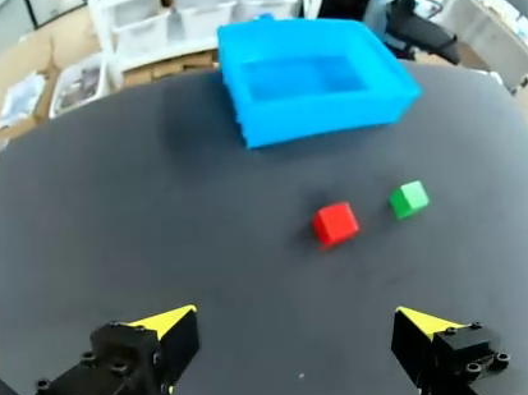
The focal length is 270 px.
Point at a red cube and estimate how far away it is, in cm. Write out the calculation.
Location: (334, 223)
Endpoints: (327, 206), (341, 242)
Apparent span = √((341 - 327)² + (242 - 206)²) = 39 px
Actual span ≈ 3.6 cm
Distance from the camera = focal length · actual span / apparent span = 270 · 3.6 / 39 = 24.9 cm
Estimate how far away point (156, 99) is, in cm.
30.3
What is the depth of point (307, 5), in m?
1.193
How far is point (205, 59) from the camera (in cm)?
126.3
